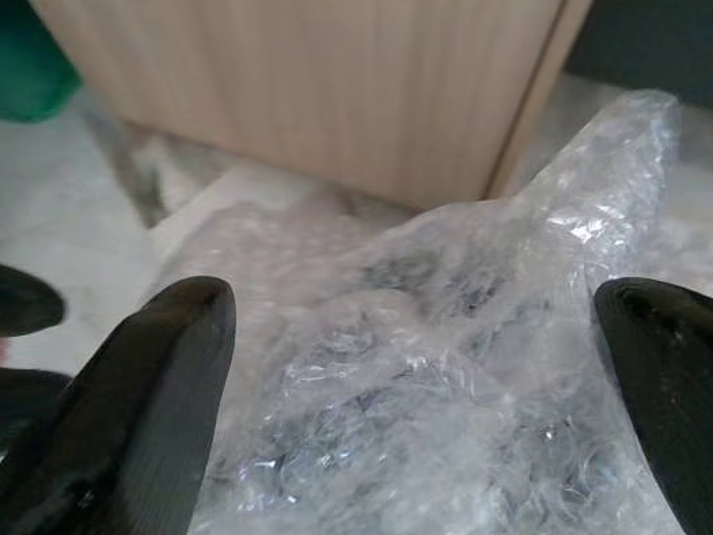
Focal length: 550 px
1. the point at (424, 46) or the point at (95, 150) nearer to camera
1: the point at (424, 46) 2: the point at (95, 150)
1
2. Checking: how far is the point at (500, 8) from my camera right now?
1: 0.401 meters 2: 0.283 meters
1
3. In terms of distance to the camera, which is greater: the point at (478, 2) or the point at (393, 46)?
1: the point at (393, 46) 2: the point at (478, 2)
1
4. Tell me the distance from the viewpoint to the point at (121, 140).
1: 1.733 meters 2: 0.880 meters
2
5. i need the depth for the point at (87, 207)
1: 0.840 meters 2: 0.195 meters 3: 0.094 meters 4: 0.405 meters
1
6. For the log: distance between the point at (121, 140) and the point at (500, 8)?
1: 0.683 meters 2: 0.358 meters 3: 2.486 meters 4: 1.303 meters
1
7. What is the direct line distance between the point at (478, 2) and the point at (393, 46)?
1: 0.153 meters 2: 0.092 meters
2
